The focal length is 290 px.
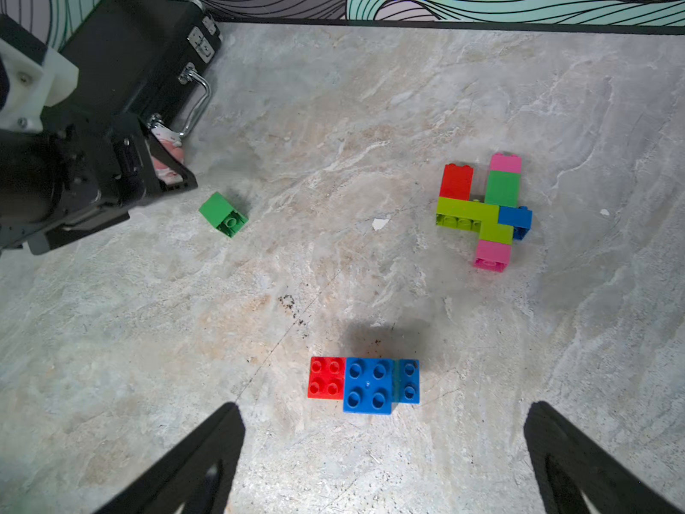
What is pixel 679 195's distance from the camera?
275 millimetres

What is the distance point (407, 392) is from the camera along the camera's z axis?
0.235 metres

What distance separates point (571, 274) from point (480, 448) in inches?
7.48

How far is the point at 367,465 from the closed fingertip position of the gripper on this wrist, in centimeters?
22.9

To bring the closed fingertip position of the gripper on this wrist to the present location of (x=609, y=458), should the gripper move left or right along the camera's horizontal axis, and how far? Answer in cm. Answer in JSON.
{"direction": "right", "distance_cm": 5.2}

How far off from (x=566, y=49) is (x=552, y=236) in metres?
0.272

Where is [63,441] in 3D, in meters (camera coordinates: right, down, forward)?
(-0.307, 0.192, 0.367)

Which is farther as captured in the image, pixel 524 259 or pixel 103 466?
pixel 103 466

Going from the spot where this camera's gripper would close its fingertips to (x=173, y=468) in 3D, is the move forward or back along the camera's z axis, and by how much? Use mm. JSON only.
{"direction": "back", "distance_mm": 20}

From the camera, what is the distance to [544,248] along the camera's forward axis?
0.295m

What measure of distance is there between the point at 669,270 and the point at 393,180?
1.015 ft

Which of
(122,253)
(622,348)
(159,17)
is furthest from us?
(159,17)

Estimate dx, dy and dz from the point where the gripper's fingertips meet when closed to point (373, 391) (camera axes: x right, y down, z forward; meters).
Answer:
(0.011, 0.040, 0.112)

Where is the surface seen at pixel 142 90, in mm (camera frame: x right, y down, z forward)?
(-281, -222, 450)

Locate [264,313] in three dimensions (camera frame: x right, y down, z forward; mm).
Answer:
(-88, 61, 354)

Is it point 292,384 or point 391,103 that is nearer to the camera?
point 292,384

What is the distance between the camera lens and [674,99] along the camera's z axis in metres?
0.308

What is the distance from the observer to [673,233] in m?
0.266

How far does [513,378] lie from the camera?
267 mm

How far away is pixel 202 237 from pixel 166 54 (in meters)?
0.272

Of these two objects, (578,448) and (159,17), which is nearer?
(578,448)

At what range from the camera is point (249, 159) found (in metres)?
0.438

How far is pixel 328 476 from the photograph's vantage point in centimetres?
28.4

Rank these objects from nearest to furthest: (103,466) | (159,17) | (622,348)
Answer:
(622,348)
(103,466)
(159,17)

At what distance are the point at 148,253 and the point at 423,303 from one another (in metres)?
0.369

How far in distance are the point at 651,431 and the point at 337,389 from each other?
281mm

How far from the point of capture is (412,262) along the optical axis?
1.078 feet
